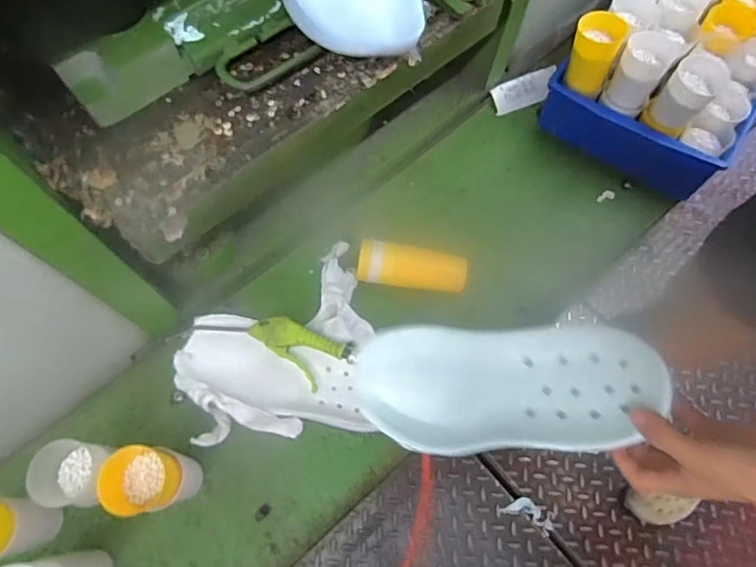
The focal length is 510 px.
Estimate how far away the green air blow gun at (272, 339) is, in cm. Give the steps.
Edges: (189, 328), (354, 349)
True size ≈ 21.5 cm
Size in the image = √((354 − 189)² + (349 − 328)²) = 166 px
Distance from the camera = focal length × true size ÷ size in the image = 510 × 21.5 ÷ 166 = 66.1 cm
